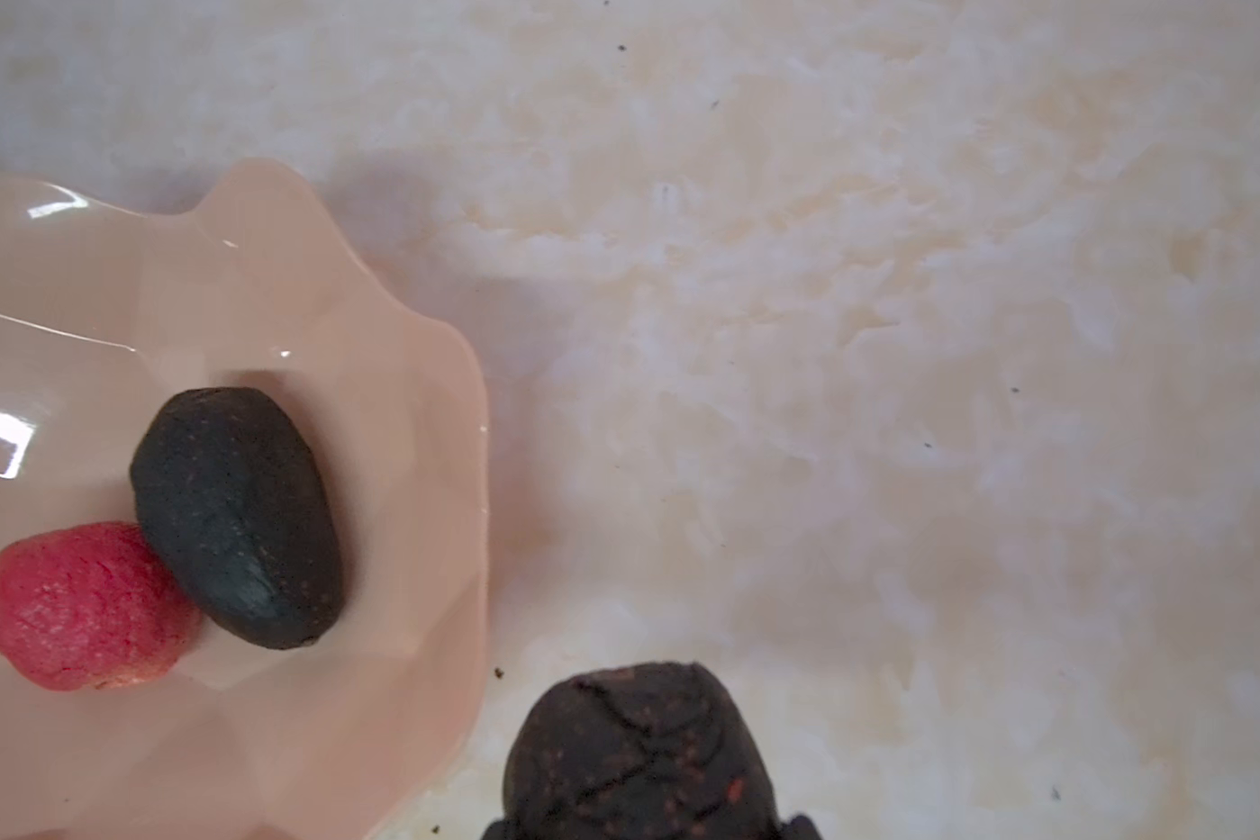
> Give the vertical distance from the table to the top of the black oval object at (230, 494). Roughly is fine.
5 cm.
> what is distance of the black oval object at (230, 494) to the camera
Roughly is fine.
20 cm.
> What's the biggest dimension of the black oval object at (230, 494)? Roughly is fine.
9 cm.
